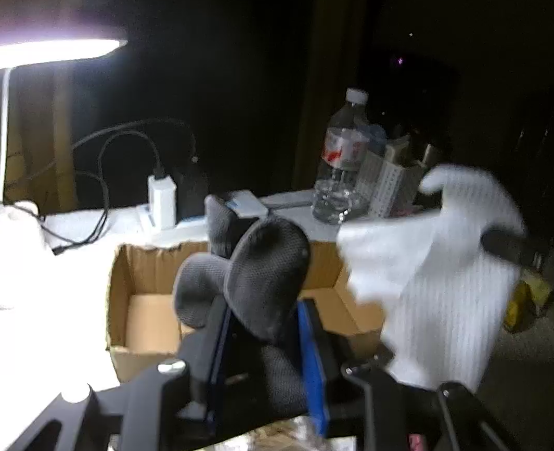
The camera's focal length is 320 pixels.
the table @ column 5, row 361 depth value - 20 cm.
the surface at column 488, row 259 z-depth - 15 cm.
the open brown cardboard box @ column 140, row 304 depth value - 31 cm.
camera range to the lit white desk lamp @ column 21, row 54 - 13 cm.
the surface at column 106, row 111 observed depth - 51 cm.
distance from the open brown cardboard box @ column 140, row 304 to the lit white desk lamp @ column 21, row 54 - 26 cm.
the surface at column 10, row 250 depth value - 27 cm.
